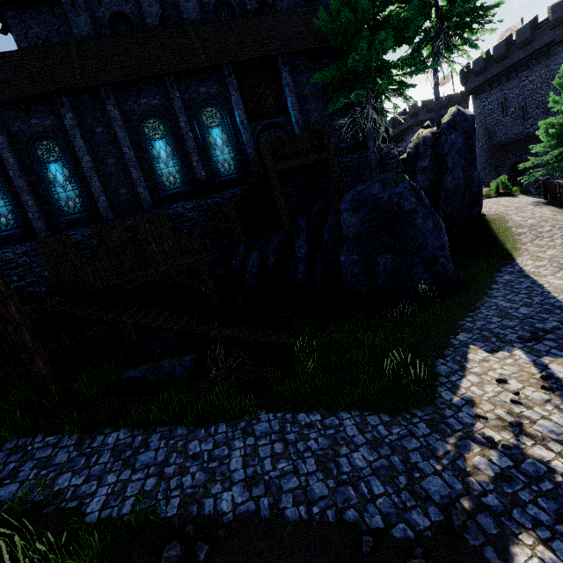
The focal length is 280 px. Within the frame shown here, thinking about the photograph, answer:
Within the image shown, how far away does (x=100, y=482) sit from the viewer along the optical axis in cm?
615

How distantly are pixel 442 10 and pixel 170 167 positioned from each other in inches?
635

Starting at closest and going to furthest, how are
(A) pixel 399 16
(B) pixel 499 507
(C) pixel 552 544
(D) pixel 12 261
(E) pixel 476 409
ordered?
(C) pixel 552 544 < (B) pixel 499 507 < (E) pixel 476 409 < (A) pixel 399 16 < (D) pixel 12 261

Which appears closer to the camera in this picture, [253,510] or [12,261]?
[253,510]

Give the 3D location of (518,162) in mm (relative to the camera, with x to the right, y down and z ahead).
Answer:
(29161, -14662, 34625)

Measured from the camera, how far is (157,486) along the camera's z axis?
5.89 meters

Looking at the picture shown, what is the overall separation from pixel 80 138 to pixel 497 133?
43833 millimetres

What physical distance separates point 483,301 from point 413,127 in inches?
1812

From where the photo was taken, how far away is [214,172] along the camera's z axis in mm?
15320

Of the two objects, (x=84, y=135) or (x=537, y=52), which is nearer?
(x=84, y=135)

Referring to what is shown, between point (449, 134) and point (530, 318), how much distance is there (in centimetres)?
1080

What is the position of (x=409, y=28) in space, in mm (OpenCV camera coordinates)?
(5719, -11301, 12578)

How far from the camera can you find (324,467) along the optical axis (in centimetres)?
592

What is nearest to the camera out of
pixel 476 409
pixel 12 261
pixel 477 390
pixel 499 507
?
pixel 499 507

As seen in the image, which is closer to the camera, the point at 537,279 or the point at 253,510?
the point at 253,510

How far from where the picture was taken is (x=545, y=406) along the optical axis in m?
6.27

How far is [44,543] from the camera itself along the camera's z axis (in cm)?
501

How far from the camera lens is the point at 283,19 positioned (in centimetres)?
1616

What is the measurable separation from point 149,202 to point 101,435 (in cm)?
1080

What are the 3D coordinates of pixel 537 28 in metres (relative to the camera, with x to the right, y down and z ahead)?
(25.38, -25.03, 27.86)

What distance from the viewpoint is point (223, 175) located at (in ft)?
51.0

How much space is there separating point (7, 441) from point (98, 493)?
3.74 meters

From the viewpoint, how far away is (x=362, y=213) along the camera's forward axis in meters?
13.0
